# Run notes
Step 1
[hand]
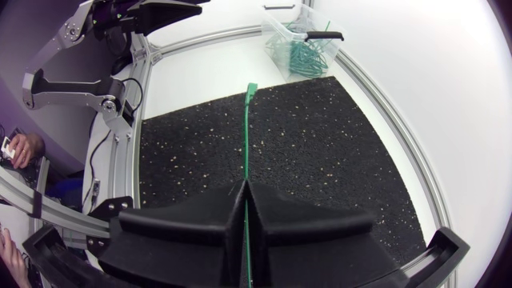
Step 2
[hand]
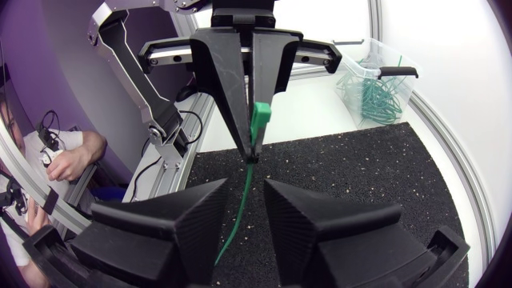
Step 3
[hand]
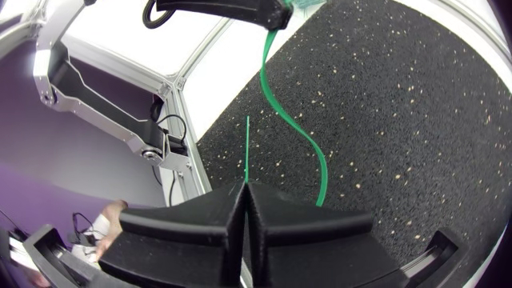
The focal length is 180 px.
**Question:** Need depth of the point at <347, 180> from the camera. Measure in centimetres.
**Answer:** 21.9 centimetres

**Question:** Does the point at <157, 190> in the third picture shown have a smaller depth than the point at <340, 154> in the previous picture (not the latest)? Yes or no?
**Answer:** no

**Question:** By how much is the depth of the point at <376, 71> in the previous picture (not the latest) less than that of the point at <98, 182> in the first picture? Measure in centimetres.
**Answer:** 8.1 centimetres

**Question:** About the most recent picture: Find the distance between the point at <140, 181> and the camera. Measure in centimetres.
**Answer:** 129.6 centimetres

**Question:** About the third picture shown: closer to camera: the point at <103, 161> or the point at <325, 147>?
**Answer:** the point at <325, 147>

